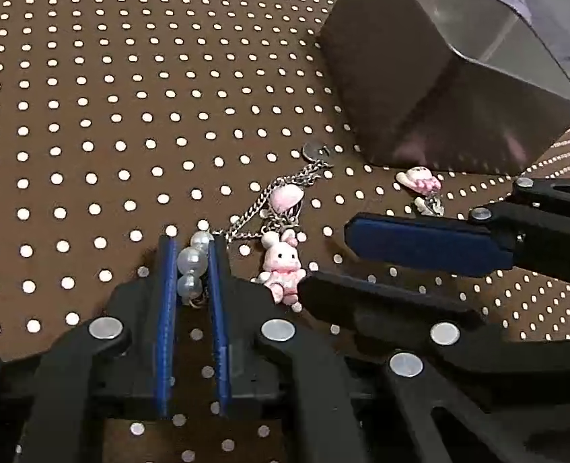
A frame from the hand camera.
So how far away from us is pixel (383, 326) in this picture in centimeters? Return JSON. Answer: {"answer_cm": 10.7}
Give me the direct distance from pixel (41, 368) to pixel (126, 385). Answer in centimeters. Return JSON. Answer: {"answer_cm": 1.6}
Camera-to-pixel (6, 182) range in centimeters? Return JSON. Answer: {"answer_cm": 11.1}
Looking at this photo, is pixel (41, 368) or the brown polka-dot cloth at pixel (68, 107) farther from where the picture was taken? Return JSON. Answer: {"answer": "brown polka-dot cloth at pixel (68, 107)"}
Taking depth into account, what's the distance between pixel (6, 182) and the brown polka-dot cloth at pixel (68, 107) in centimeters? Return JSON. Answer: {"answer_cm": 3.9}
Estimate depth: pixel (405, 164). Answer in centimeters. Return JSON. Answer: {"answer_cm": 19.3}
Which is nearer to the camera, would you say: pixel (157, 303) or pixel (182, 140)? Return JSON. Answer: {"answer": "pixel (157, 303)"}
